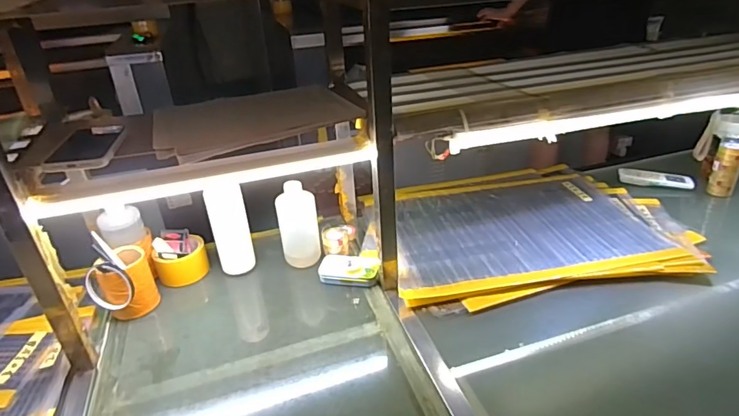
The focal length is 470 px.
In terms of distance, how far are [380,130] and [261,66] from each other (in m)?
2.283

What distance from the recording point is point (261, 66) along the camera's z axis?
277.3 centimetres

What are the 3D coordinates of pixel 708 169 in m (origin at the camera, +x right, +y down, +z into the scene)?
(0.800, -0.091, 1.121)

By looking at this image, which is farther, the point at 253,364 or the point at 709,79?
the point at 709,79

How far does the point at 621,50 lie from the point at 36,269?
1.212m

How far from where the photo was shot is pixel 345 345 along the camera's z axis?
0.752m

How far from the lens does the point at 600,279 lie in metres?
0.874

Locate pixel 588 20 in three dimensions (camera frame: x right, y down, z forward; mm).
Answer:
(873, -747, 1896)

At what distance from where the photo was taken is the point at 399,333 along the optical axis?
0.757m

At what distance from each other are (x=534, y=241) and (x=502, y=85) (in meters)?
0.318

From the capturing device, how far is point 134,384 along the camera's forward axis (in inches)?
27.66

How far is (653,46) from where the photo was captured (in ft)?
3.659

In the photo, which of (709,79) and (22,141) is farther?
(709,79)

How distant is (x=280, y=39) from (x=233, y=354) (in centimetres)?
206.1

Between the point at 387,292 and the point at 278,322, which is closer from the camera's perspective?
the point at 387,292

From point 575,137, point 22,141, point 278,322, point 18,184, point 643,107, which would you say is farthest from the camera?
point 575,137

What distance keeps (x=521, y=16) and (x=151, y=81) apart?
1.571m

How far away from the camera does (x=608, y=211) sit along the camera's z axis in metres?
1.067

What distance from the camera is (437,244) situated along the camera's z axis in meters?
0.979

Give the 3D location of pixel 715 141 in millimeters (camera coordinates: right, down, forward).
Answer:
(811, -157, 1113)

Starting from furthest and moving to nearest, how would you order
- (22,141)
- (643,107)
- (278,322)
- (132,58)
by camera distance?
(132,58) > (278,322) > (643,107) > (22,141)

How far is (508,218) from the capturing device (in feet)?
3.427

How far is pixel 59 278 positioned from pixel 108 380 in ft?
0.559
